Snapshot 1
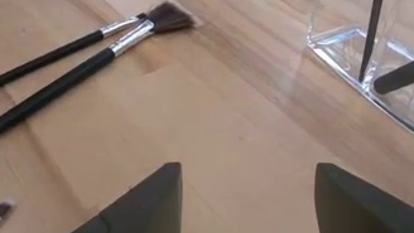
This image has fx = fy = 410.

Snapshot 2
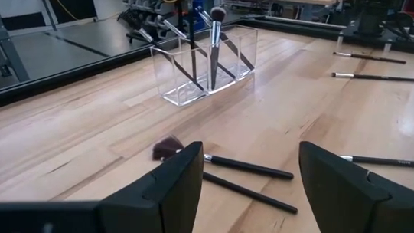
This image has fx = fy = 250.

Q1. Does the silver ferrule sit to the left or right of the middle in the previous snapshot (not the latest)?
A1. Left

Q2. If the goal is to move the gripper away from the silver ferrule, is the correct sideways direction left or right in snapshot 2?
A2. Left

